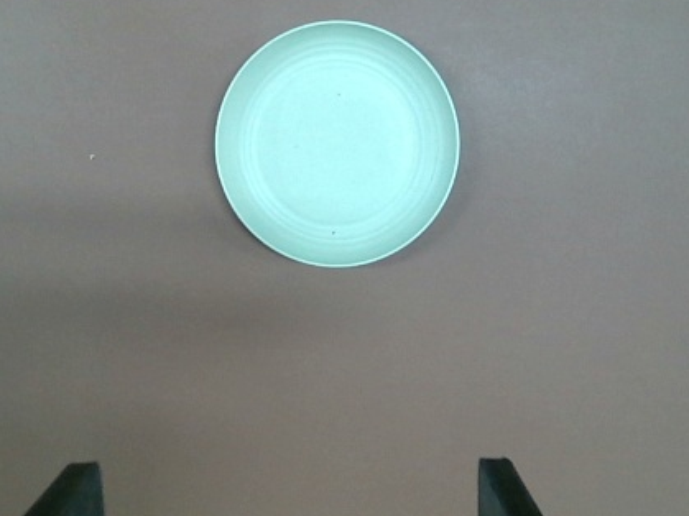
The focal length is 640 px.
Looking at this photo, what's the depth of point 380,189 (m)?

Somewhere near 0.607 metres.

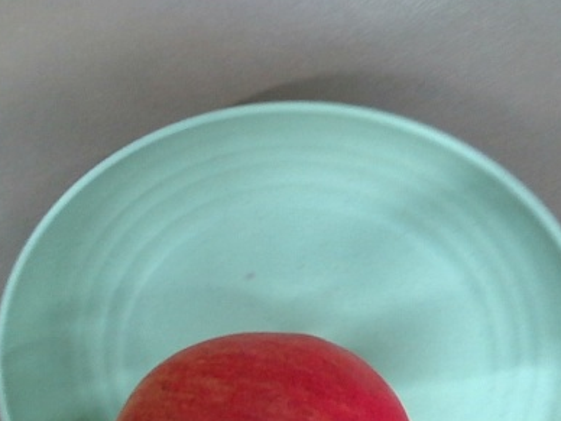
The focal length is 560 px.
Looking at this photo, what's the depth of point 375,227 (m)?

Somewhere near 0.205 metres.

